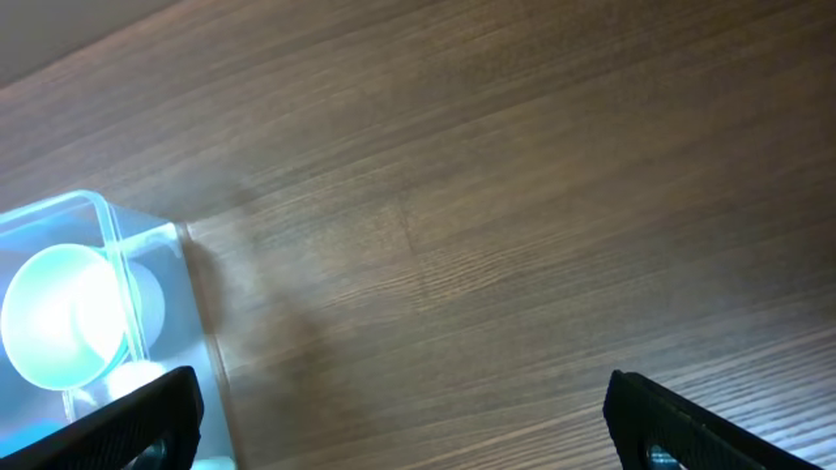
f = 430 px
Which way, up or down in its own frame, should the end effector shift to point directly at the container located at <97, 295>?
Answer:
Down.
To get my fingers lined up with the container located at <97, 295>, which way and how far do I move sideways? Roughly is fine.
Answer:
Left: 30 cm.
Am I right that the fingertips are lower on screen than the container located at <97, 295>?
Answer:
Yes.
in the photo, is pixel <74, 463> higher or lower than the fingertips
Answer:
Lower.
